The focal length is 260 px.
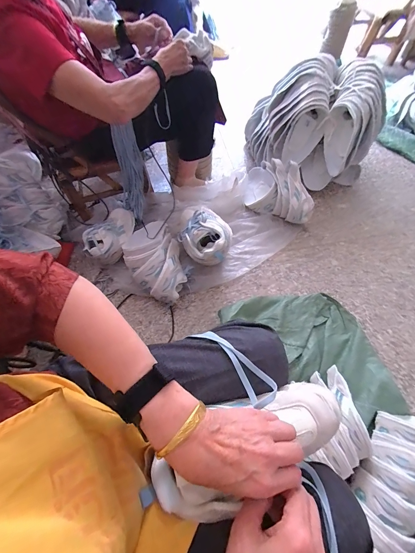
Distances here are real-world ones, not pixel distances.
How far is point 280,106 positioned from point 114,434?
1201mm

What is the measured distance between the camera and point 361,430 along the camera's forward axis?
1.943 feet

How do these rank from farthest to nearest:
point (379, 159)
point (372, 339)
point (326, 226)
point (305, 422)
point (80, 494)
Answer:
point (379, 159), point (326, 226), point (372, 339), point (305, 422), point (80, 494)

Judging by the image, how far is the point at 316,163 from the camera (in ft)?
3.73

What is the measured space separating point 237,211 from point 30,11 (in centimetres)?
81.5

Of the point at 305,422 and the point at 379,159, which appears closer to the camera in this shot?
the point at 305,422

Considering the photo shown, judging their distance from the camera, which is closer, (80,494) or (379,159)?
(80,494)

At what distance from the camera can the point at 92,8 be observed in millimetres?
1306

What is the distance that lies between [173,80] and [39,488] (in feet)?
3.23

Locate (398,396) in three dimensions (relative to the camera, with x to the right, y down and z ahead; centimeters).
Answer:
(55.0, 34.5, 75.3)

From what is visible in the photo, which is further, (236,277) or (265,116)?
(265,116)

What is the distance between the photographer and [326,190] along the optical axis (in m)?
1.19

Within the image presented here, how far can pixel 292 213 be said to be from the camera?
1026mm

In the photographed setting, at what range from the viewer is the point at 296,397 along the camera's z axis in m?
0.34

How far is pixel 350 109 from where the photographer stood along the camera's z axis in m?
0.95

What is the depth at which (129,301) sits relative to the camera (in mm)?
910

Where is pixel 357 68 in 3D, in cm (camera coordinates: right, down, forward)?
(59.2, -82.0, 103.0)

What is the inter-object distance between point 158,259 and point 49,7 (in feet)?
2.17

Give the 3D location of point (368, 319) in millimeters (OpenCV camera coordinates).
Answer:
(553, 148, 893)

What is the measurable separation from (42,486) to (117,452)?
0.11 m

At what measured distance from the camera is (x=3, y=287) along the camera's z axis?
0.23m

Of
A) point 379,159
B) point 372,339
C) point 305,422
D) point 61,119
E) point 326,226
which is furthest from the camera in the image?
point 379,159

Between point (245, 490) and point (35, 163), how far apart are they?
51.41 inches
